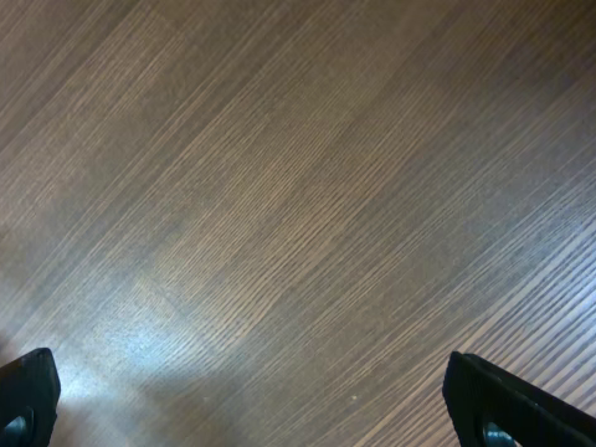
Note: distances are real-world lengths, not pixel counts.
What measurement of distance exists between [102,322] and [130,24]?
25.3 centimetres

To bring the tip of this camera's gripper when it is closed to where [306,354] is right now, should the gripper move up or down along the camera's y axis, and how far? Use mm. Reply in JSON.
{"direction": "down", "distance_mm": 69}

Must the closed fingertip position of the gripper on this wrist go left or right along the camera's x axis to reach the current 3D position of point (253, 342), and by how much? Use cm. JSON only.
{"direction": "left", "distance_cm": 2.7}

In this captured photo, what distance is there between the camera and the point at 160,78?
32.1cm

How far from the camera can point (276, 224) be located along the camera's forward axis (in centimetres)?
31.8

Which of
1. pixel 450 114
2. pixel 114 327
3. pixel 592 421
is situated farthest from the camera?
pixel 114 327

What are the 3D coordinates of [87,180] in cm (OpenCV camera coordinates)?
(-18.0, -3.7, 32.9)

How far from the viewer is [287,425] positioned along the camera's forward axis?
12.69 inches

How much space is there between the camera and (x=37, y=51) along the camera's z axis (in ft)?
1.080

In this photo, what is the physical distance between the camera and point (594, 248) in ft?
0.989

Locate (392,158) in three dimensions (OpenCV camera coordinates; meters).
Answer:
(0.070, -0.049, 0.310)

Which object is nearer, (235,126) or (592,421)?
(592,421)

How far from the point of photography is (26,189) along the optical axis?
1.095 ft

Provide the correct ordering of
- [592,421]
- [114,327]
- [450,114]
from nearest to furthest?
[592,421]
[450,114]
[114,327]

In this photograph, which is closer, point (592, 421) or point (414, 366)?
point (592, 421)

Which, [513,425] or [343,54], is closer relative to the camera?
[513,425]

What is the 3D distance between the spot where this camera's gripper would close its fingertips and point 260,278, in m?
0.227

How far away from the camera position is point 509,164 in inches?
11.96

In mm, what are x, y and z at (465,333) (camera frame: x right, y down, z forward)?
(123, 81, 310)

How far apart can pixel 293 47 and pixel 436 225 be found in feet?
0.570

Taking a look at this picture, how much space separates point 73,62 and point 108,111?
0.054 meters

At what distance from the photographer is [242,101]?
0.317m

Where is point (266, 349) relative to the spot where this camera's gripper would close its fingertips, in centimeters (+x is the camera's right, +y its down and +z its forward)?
(-1.7, 6.6, 22.7)

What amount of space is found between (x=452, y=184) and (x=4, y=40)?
15.64 inches

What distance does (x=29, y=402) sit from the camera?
3.04 inches

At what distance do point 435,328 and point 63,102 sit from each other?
355 millimetres

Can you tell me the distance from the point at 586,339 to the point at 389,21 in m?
0.270
